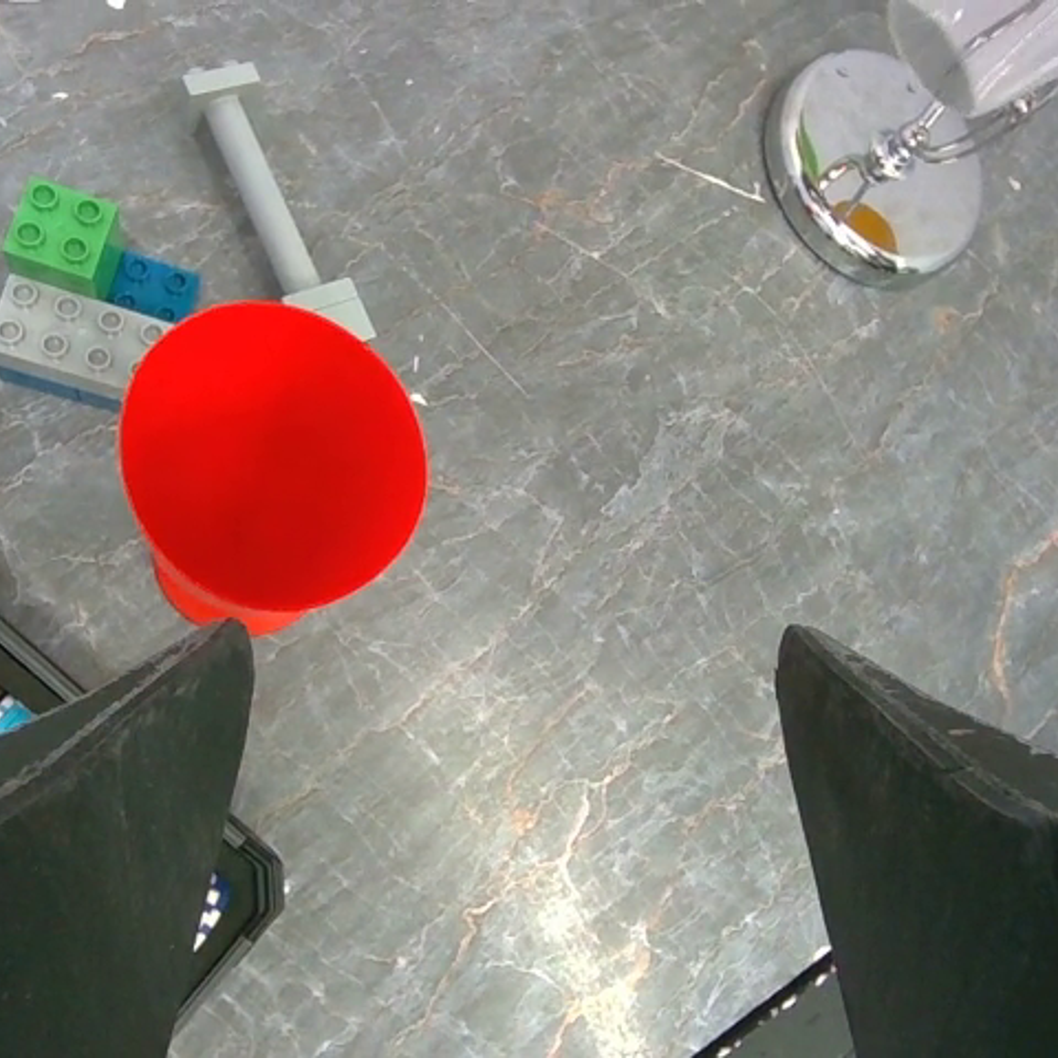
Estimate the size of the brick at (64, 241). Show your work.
True size ≈ 3.5 cm
Edge pixels: (51, 283), (80, 193)
Apparent size = √((80 - 51)² + (283 - 193)²) = 95 px
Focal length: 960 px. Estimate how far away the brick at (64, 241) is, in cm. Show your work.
Depth = focal length × true size / apparent size = 960 × 3.5 / 95 = 35.4 cm
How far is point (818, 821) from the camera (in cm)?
12.8
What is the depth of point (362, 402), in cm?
28.2
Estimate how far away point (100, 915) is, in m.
0.10
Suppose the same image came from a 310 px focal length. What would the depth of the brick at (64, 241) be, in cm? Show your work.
Depth = focal length × true size / apparent size = 310 × 3.5 / 95 = 11.4 cm
